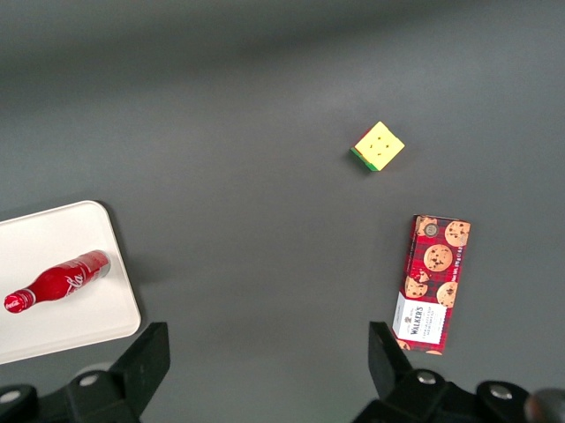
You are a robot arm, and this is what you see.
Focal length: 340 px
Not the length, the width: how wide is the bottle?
~5.1 cm.
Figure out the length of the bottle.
~18.0 cm.
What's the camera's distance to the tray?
~65.3 cm.
